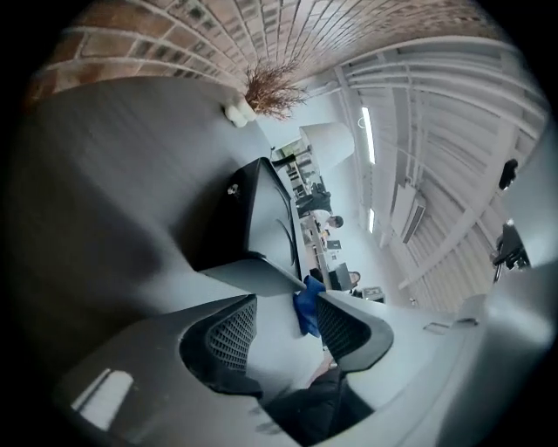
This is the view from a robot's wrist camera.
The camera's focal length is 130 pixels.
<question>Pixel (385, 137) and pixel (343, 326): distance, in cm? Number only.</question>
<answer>328.4</answer>
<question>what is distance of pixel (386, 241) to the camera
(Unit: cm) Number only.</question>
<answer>370.4</answer>
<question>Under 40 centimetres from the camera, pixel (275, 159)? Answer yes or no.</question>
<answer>no</answer>
